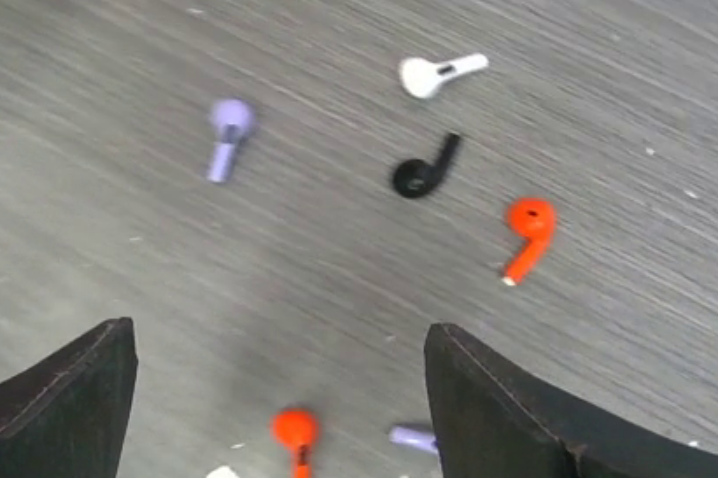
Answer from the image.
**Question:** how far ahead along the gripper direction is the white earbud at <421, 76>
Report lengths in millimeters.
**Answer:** 134 mm

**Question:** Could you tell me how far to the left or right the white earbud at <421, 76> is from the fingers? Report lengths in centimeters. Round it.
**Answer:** right by 5 cm

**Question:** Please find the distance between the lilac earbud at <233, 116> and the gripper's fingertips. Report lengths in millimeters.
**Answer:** 134 mm

